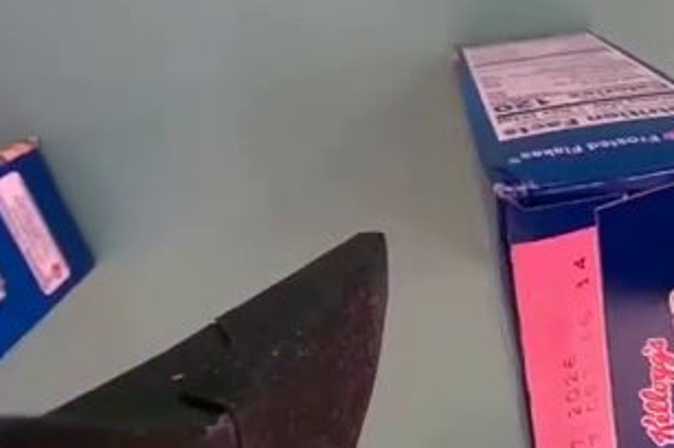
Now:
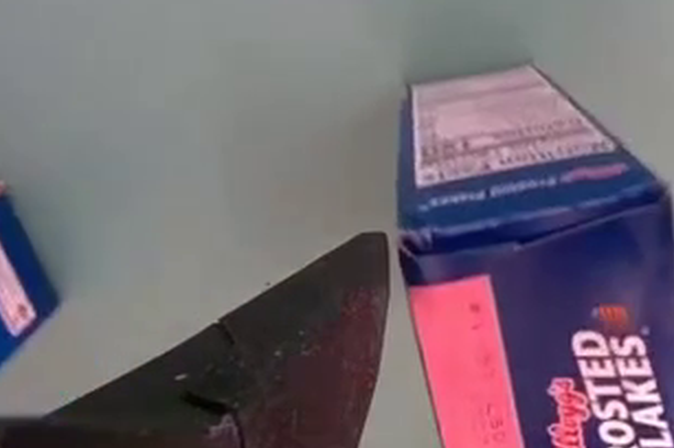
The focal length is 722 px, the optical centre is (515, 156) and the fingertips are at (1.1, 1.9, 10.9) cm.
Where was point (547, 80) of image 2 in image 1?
[611, 45]
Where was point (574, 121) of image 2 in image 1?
[657, 84]
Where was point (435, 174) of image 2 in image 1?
[517, 129]
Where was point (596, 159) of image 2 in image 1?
out of view
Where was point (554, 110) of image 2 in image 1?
[630, 73]
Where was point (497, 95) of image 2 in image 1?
[560, 58]
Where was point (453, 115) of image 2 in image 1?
[517, 75]
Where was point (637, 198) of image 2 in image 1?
out of view
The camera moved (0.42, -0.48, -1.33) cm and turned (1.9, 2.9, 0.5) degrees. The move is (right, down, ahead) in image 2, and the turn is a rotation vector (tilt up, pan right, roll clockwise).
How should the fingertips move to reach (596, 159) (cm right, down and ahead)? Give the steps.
Match in image 1: out of view, so can't triangulate
Depth by eye ≈ 12.4 cm
Right of the camera = (x - centre x) * depth / focal length = (596 - 515) * 12.4 / 722 = 1.4 cm
Down from the camera = (y - centre y) * depth / focal length = (159 - 156) * 12.4 / 722 = 0.1 cm
Offset = (right, down, depth) - fingertips = (1.4, 0.1, 12.4) - (1.1, 1.9, 10.9) = (0.3, -1.8, 1.5) cm
Between the fingers? no
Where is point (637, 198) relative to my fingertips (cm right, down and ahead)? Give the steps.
Match in image 1: out of view, so can't triangulate
Depth by eye ≈ 10.8 cm
Right of the camera = (x - centre x) * depth / focal length = (637 - 515) * 10.8 / 722 = 1.8 cm
Down from the camera = (y - centre y) * depth / focal length = (198 - 156) * 10.8 / 722 = 0.6 cm
Offset = (right, down, depth) - fingertips = (1.8, 0.6, 10.8) - (1.1, 1.9, 10.9) = (0.7, -1.3, -0.1) cm
Between the fingers? maybe
